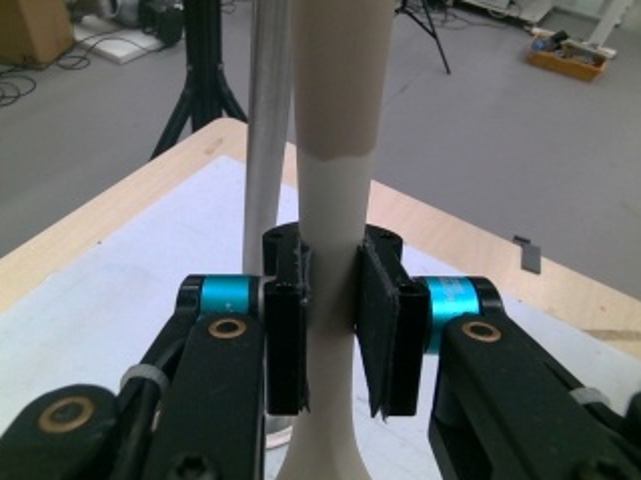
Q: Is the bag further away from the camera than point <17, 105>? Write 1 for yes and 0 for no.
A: I can't tell, because I don't see any bag.
